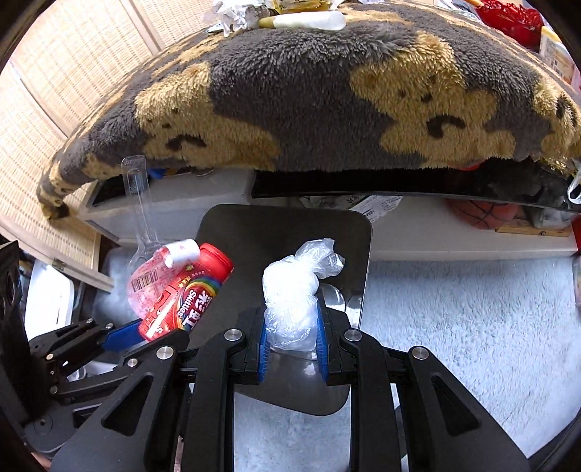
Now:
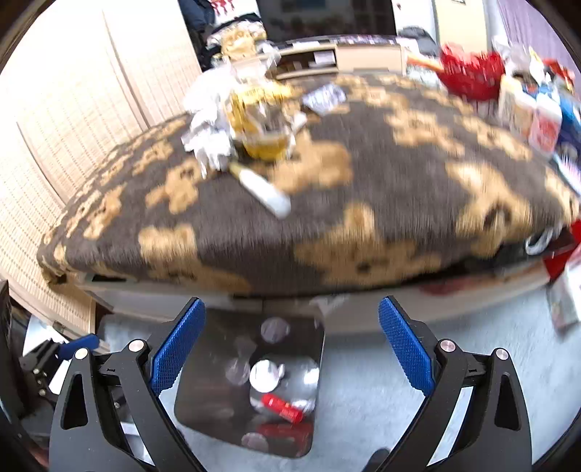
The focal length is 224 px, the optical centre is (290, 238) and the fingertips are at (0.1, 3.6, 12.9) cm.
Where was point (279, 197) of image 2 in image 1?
[329, 16]
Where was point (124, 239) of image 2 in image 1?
[118, 110]
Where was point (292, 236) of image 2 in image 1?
[350, 46]
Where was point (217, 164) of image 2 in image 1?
[243, 19]
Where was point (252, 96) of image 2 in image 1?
out of view
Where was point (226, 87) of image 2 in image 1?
out of view
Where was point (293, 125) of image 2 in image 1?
[333, 3]
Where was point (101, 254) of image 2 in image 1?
[92, 142]
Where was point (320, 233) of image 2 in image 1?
[388, 48]
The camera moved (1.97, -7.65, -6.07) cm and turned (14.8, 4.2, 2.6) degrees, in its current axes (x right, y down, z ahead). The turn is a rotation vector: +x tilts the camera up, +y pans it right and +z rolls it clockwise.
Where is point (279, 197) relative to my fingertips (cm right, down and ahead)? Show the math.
Match in image 1: (329, 16)
Lens distortion: too large to triangulate
Depth ≈ 17.5 cm
Right of the camera = (x − centre x) × depth / focal length = (279 − 290) × 17.5 / 224 = -0.9 cm
Down from the camera = (y − centre y) × depth / focal length = (197 − 238) × 17.5 / 224 = -3.2 cm
Offset = (right, down, depth) − fingertips = (-0.9, -3.2, 17.5) − (0.1, 3.6, 12.9) = (-1.0, -6.8, 4.6) cm
Between the fingers? no
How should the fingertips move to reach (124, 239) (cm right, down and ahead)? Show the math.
Match in image 1: (118, 110)
Lens distortion: too large to triangulate
Depth ≈ 21.0 cm
Right of the camera ≈ -19.5 cm
Down from the camera ≈ 0.1 cm
Offset = (right, down, depth) − fingertips = (-19.5, 0.1, 21.0) − (0.1, 3.6, 12.9) = (-19.6, -3.5, 8.1) cm
Between the fingers? no
